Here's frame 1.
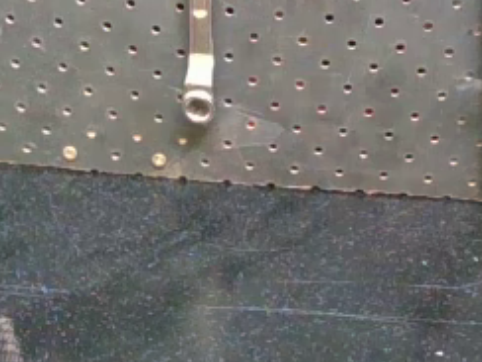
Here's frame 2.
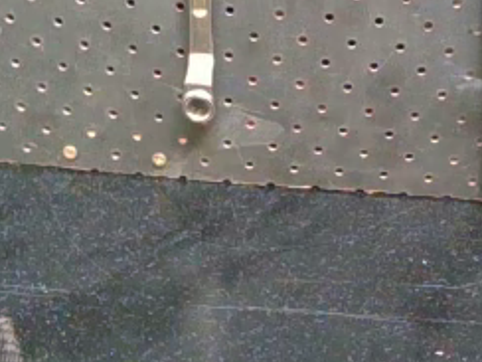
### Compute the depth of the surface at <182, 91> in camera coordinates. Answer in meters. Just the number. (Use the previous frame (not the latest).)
0.358

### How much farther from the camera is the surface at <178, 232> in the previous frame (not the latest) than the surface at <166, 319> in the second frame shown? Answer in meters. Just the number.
0.049

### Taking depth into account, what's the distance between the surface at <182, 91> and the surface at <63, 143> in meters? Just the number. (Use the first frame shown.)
0.080

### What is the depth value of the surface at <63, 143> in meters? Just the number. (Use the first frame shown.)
0.385

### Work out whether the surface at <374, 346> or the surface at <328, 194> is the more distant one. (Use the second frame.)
surface at <328, 194>

